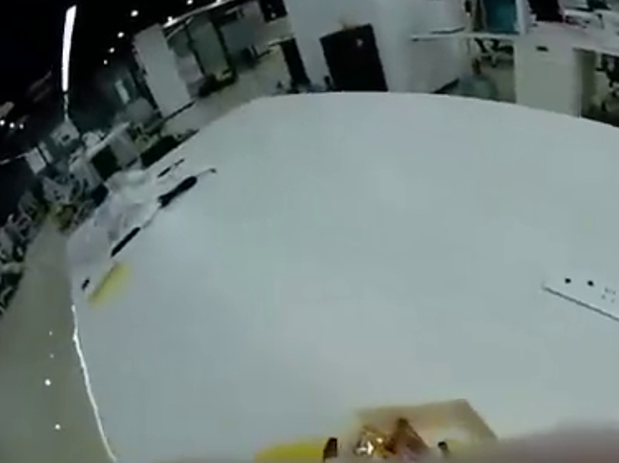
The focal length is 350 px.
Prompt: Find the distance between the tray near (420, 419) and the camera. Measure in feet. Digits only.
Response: 0.9

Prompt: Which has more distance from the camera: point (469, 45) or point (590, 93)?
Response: point (469, 45)

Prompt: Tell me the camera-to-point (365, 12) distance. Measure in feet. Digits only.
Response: 7.4

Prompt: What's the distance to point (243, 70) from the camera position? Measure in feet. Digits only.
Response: 19.5

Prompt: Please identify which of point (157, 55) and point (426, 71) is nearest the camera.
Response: point (426, 71)

